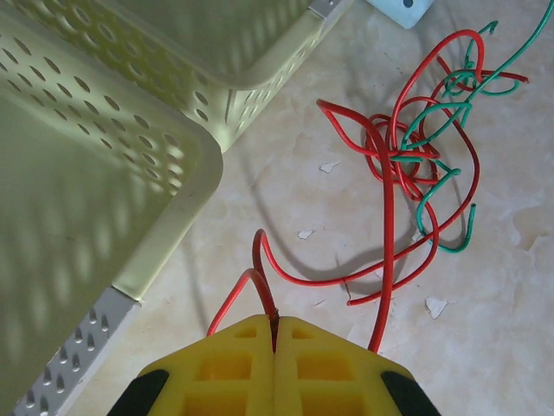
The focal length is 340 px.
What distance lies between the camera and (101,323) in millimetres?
102

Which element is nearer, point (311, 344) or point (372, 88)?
point (311, 344)

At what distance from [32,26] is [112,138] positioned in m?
0.06

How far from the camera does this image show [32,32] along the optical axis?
12.8 cm

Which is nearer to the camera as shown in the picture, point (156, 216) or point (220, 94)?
point (220, 94)

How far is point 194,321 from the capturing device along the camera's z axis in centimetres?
18.6

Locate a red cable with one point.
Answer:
(389,208)

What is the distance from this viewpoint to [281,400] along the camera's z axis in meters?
0.06

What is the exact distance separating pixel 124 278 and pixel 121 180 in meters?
0.11

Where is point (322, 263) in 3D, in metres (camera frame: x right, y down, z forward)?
(0.032, 0.033, 0.212)

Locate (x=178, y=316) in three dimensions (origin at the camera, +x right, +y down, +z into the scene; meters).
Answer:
(-0.050, 0.058, 0.185)

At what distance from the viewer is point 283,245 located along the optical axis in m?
0.21

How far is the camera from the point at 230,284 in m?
0.20

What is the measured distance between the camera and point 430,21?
0.31 metres

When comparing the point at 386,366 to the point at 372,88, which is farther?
the point at 372,88

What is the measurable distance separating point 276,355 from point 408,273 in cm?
17.7

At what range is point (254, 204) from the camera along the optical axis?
0.21 meters

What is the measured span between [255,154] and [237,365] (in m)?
0.17
